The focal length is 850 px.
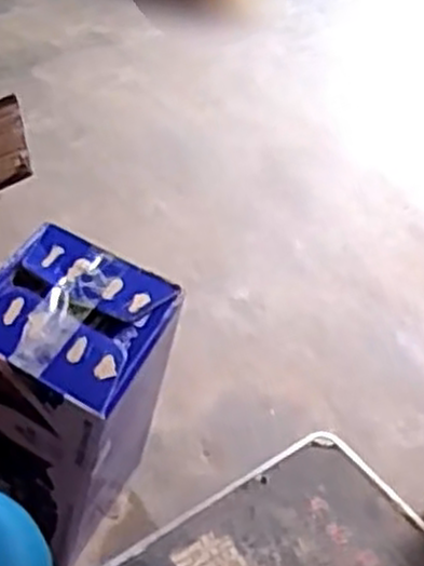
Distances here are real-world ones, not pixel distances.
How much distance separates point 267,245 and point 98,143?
1.252 ft

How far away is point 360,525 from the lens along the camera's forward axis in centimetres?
94.8

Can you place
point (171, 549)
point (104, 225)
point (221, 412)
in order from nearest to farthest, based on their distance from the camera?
1. point (171, 549)
2. point (221, 412)
3. point (104, 225)

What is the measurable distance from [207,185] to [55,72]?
0.468 metres

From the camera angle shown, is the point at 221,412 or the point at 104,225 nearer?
the point at 221,412

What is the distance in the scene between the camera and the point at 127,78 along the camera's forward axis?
1.682 m

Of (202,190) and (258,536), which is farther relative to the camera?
(202,190)

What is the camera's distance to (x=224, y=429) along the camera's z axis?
112.7cm

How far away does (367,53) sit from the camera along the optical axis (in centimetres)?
200.6

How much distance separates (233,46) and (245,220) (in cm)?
61.5

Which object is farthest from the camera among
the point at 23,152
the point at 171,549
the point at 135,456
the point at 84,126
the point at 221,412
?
the point at 84,126

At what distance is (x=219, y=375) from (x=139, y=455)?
0.709ft

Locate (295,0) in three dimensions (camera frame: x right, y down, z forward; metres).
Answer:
(0.201, -0.694, 2.095)

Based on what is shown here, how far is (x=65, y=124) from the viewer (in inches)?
60.83

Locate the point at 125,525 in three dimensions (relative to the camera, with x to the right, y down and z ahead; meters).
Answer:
(-0.103, 0.285, 1.001)

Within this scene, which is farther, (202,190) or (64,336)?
(202,190)

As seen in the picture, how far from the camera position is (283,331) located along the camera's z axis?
1.284 m

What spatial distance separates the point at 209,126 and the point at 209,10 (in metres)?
0.642

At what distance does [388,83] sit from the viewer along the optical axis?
6.348ft

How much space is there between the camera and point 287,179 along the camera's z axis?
156.3cm

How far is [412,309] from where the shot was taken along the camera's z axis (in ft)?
4.460

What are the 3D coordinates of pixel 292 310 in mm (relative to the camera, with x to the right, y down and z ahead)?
(120, 41, 1315)

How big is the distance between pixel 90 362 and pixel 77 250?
5.84 inches
